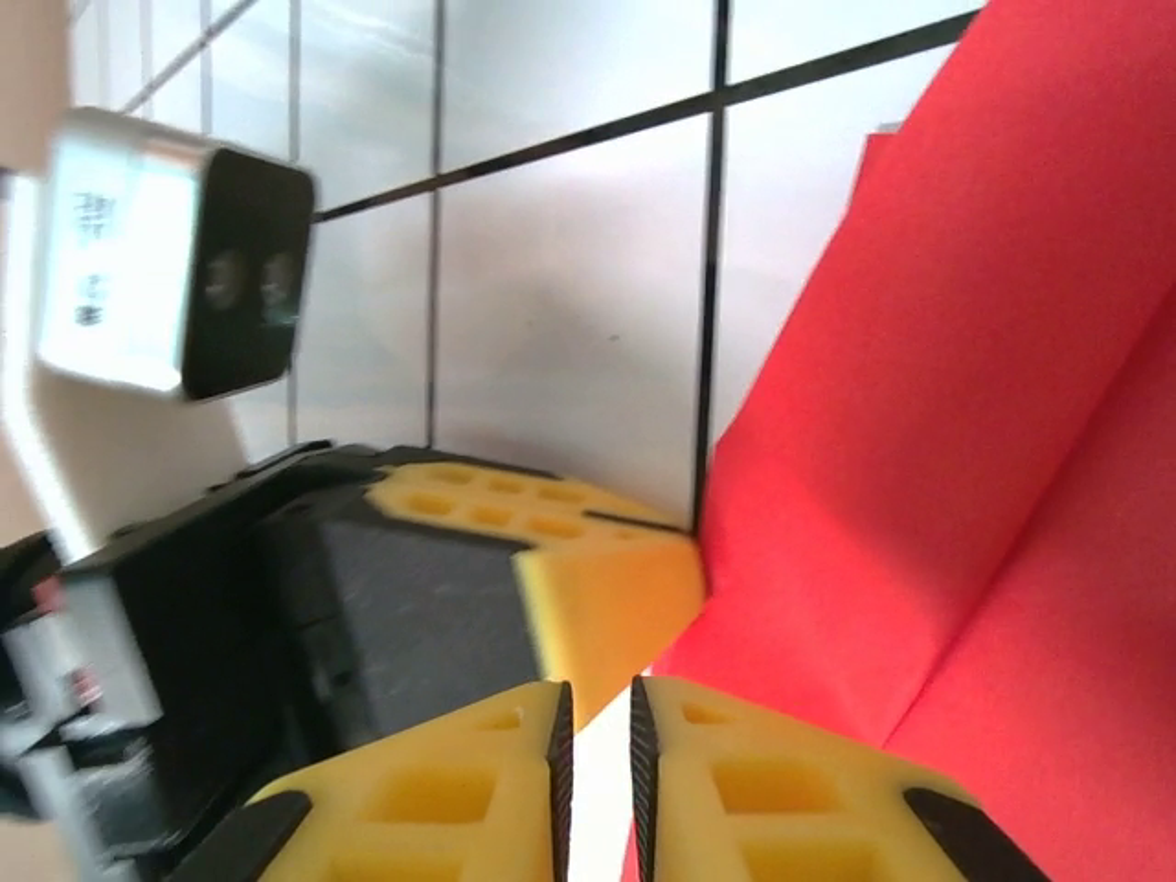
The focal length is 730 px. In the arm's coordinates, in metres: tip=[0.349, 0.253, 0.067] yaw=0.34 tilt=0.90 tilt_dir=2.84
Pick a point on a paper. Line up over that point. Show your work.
Paper: at (956, 368)
Spot straight below the gripper: (811, 641)
Error right in the picture: about 0.026 m
Error up in the picture: about 0.046 m
Picture right, in the arm's axes = (cos(yaw), sin(yaw)) = (cos(0.34), sin(0.34)) = (0.943, 0.333)
Picture up, in the arm's axes = (-sin(yaw), cos(yaw)) = (-0.333, 0.943)
Move = error right * picture right + error up * picture up = 0.026 * (0.943, 0.333) + 0.046 * (-0.333, 0.943) = (0.009, 0.052) m
New position = tip + move = (0.349, 0.253) + (0.009, 0.052) = (0.358, 0.305) m
Length of the move = sqrt(0.009^2 + 0.052^2) = 0.053 m
Lined up already (within 0.02 m)? 0.053 >= 0.02, so no
